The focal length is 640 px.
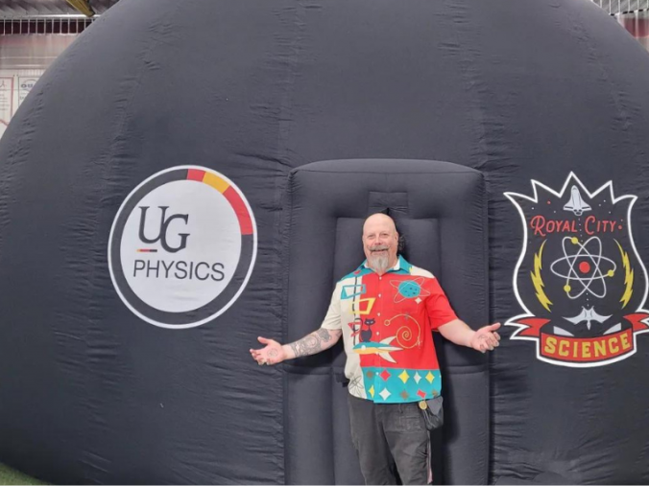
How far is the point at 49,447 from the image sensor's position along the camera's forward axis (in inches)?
141

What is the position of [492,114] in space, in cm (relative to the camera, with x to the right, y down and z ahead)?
(87, -67, 336)

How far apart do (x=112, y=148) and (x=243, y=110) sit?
772 mm

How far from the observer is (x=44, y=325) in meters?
3.53

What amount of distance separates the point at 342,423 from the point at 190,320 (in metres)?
0.91

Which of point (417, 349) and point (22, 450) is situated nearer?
point (417, 349)

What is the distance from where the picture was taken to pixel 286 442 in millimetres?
3117

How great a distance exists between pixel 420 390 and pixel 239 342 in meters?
0.96

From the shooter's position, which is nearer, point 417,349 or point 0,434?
point 417,349

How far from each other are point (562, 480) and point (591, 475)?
0.18m

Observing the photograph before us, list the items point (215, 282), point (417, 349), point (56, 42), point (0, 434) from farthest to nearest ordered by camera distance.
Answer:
point (56, 42), point (0, 434), point (215, 282), point (417, 349)

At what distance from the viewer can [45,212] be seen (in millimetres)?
3633

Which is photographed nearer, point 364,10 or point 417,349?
point 417,349

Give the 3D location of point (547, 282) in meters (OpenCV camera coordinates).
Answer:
(1.12, 0.20, 3.24)

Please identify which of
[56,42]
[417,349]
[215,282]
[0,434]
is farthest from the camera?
[56,42]

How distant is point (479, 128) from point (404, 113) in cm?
39

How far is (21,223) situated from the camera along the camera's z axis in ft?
12.2

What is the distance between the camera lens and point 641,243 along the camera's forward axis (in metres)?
3.42

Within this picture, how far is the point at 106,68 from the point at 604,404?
3.35m

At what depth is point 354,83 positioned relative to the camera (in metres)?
3.36

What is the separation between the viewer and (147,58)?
145 inches

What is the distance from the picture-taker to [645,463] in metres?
3.41

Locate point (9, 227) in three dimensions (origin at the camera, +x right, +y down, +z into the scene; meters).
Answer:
(-1.88, -0.09, 3.80)
